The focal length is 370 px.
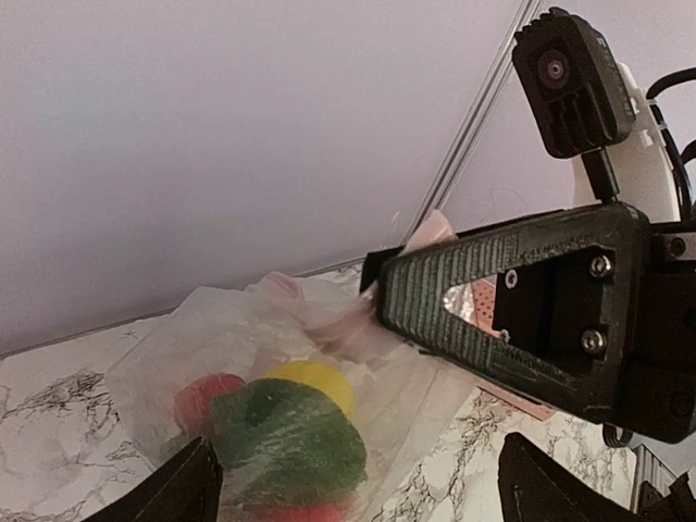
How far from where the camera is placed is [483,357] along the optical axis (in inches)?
3.29

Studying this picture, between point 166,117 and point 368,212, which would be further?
point 368,212

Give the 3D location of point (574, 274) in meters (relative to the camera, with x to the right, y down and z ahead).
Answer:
(0.065, 0.002, 0.096)

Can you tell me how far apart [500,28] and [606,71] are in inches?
26.41

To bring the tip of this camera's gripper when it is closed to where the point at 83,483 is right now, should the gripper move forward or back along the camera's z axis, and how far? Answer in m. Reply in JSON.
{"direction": "forward", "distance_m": 0.140}

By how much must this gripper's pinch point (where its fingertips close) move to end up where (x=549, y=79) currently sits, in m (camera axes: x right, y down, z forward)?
(0.071, -0.122, 0.017)

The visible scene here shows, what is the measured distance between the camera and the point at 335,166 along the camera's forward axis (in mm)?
537

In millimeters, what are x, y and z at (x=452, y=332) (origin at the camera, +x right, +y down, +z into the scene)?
(23, 15, 82)

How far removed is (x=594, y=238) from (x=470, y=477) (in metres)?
0.43

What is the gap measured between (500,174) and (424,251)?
723mm

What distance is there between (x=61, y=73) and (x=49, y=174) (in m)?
0.09

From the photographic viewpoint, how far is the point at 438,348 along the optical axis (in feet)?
0.27

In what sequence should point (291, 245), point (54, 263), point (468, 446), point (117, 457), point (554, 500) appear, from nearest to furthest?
point (554, 500)
point (117, 457)
point (54, 263)
point (468, 446)
point (291, 245)

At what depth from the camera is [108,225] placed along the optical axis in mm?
329

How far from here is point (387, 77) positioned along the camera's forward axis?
48.8 centimetres

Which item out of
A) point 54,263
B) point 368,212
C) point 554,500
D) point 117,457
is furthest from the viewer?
point 368,212

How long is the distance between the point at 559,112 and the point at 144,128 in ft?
1.14

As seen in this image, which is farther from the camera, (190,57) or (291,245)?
(291,245)

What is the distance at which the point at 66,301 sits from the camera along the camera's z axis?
1.093 ft

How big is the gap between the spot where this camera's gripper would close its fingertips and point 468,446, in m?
0.43

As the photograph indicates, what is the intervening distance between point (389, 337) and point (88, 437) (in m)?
0.36

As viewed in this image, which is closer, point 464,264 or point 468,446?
point 464,264

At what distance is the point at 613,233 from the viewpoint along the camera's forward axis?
0.281 feet

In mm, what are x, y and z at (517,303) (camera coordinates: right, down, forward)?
(54, 12, 114)

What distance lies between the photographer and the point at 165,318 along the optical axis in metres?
0.42

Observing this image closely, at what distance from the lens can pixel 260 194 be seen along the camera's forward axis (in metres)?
0.47

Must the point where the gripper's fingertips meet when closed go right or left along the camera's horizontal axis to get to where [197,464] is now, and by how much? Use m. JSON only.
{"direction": "left", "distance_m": 0.042}
